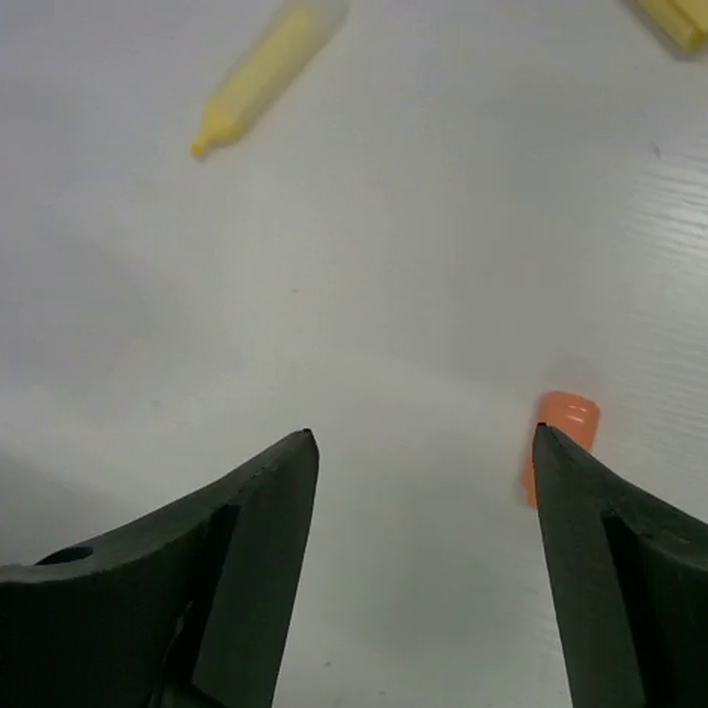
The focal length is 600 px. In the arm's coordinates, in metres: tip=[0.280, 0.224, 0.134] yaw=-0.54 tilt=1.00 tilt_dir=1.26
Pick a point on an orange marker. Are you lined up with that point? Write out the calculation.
Orange marker: at (573, 414)
Going straight down, the gripper lands at: (518, 432)
Offset right in the picture ≈ 0.024 m
Offset up in the picture ≈ 0.007 m
Picture right, in the arm's axes = (cos(yaw), sin(yaw)) = (cos(-0.54), sin(-0.54)) = (0.858, -0.514)
Picture up, in the arm's axes = (-sin(yaw), cos(yaw)) = (0.514, 0.858)
Move = offset right * picture right + offset up * picture up = 0.024 * (0.858, -0.514) + 0.007 * (0.514, 0.858) = (0.024, -0.006) m
Target = tip + move = (0.280, 0.224) + (0.024, -0.006) = (0.304, 0.218) m
Length of the move = sqrt(0.024^2 + (-0.006)^2) = 0.025 m
Lined up (within 0.02 m)? 0.025 >= 0.02, so no
